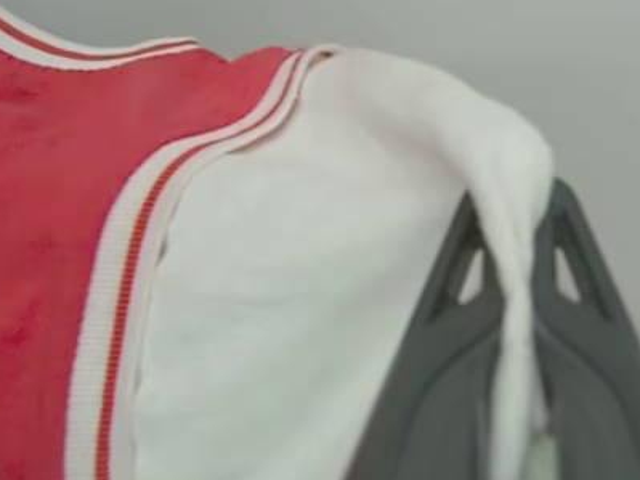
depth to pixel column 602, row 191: 19.9 in
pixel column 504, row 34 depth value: 18.4 in
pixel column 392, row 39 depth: 19.9 in
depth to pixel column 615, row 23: 16.8 in
